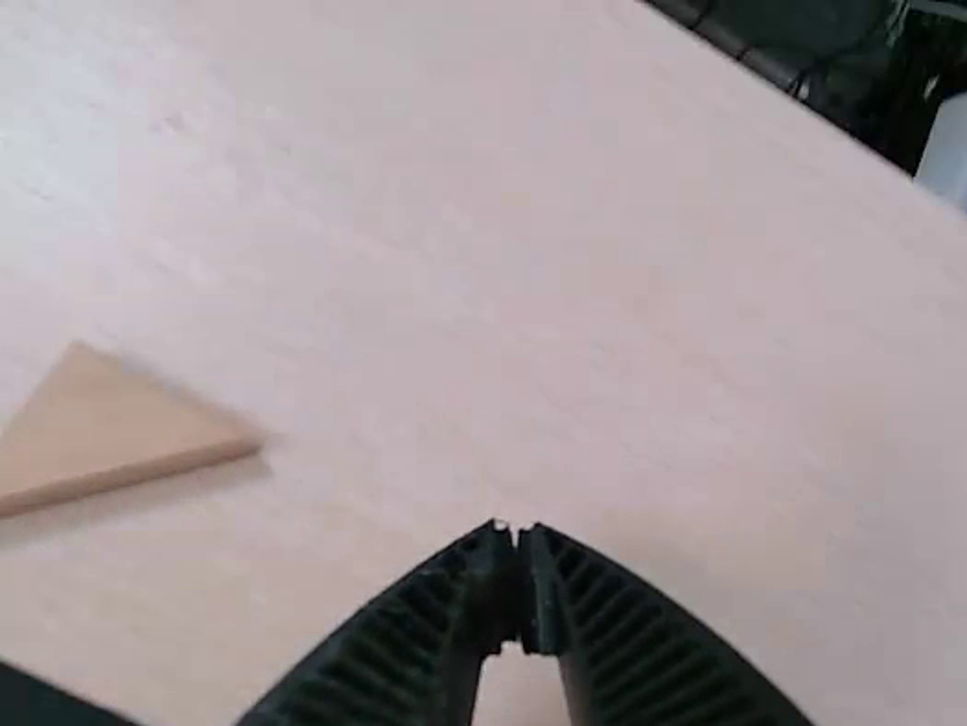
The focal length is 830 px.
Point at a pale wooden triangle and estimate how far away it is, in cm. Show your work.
Position in the image: (111, 433)
Endpoints: (100, 350), (133, 486)
Apparent span = sqrt((133 - 100)^2 + (486 - 350)^2) = 140 px
Real span: about 2.5 cm
Distance = focal length * real span / apparent span = 830 * 2.5 / 140 = 14.8 cm
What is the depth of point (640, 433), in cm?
17.8
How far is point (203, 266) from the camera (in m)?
0.160
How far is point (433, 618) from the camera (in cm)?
10.7
